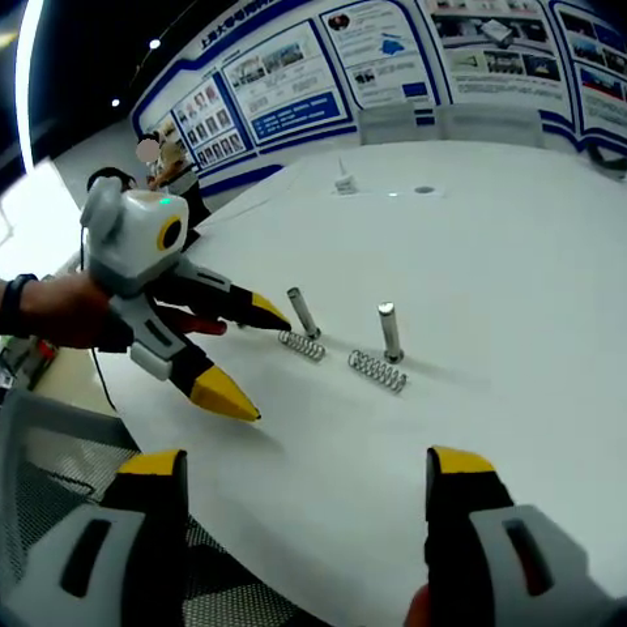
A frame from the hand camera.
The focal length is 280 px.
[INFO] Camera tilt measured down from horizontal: 39 deg
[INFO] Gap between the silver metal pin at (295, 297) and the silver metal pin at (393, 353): 7.3 cm
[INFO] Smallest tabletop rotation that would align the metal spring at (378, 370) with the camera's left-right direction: 45 deg
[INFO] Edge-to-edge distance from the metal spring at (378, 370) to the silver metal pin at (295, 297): 4.5 cm
